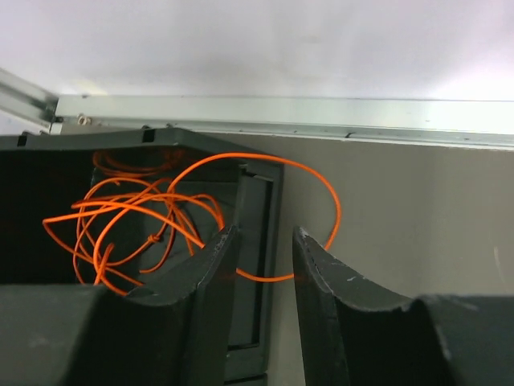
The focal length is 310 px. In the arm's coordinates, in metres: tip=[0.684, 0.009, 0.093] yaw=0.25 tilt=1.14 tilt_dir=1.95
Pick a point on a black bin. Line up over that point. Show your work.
Black bin: at (257, 217)
Where the gripper would land: (277, 239)
Error right in the picture ≈ -0.010 m
Error up in the picture ≈ 0.012 m
Picture right, in the arm's axes = (cos(yaw), sin(yaw)) = (cos(0.25), sin(0.25)) = (0.969, 0.247)
Picture up, in the arm's axes = (-sin(yaw), cos(yaw)) = (-0.247, 0.969)
Move = error right × picture right + error up × picture up = -0.010 × (0.969, 0.247) + 0.012 × (-0.247, 0.969) = (-0.013, 0.009) m
Target = tip + move = (0.684, 0.009) + (-0.013, 0.009) = (0.671, 0.018) m
Length of the move = √((-0.013)² + 0.009²) = 0.016 m
Lined up before the move (within 0.02 m)? 0.016 < 0.02, so yes
